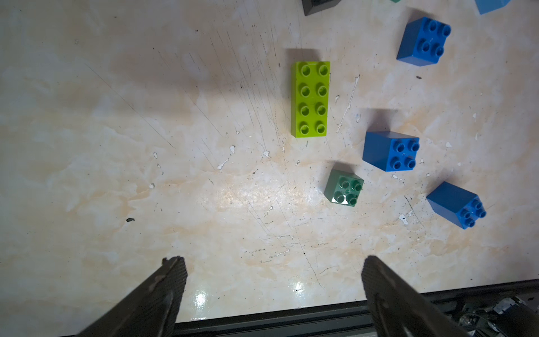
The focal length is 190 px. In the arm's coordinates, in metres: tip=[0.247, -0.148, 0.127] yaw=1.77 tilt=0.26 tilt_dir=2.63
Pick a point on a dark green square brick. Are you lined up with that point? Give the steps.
Dark green square brick: at (345, 184)
Spot straight below the gripper: (253, 180)
Gap right in the image ≈ 0.099 m
Gap up in the image ≈ -0.005 m
Image right, in the arm's axes = (cos(yaw), sin(yaw)) = (cos(1.77), sin(1.77)) = (-0.198, 0.980)
Image up, in the arm's axes = (-sin(yaw), cos(yaw)) = (-0.980, -0.198)
Move = gap right · image right + gap up · image up = 0.099 · (-0.198, 0.980) + (-0.005) · (-0.980, -0.198) = (-0.015, 0.098) m
Goal = tip + move = (0.247, -0.148) + (-0.015, 0.098) = (0.232, -0.050) m
Length of the move = √((-0.015)² + 0.098²) = 0.099 m
Lined up (within 0.02 m)? 0.099 ≥ 0.02, so no
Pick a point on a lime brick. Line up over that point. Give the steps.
Lime brick: at (309, 73)
Spot straight below the gripper: (253, 180)
Gap right in the image ≈ 0.051 m
Gap up in the image ≈ 0.099 m
Image right, in the arm's axes = (cos(yaw), sin(yaw)) = (cos(1.77), sin(1.77)) = (-0.198, 0.980)
Image up, in the arm's axes = (-sin(yaw), cos(yaw)) = (-0.980, -0.198)
Move = gap right · image right + gap up · image up = 0.051 · (-0.198, 0.980) + 0.099 · (-0.980, -0.198) = (-0.107, 0.030) m
Goal = tip + move = (0.247, -0.148) + (-0.107, 0.030) = (0.140, -0.118) m
Length of the move = √((-0.107)² + 0.030²) = 0.111 m
Lined up already (within 0.02 m)? 0.111 ≥ 0.02, so no
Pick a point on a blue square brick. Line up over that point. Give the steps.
Blue square brick: at (390, 150)
Spot straight below the gripper: (253, 180)
Gap right in the image ≈ 0.130 m
Gap up in the image ≈ 0.034 m
Image right, in the arm's axes = (cos(yaw), sin(yaw)) = (cos(1.77), sin(1.77)) = (-0.198, 0.980)
Image up, in the arm's axes = (-sin(yaw), cos(yaw)) = (-0.980, -0.198)
Move = gap right · image right + gap up · image up = 0.130 · (-0.198, 0.980) + 0.034 · (-0.980, -0.198) = (-0.059, 0.121) m
Goal = tip + move = (0.247, -0.148) + (-0.059, 0.121) = (0.188, -0.027) m
Length of the move = √((-0.059)² + 0.121²) = 0.135 m
Lined up already (within 0.02 m)? 0.135 ≥ 0.02, so no
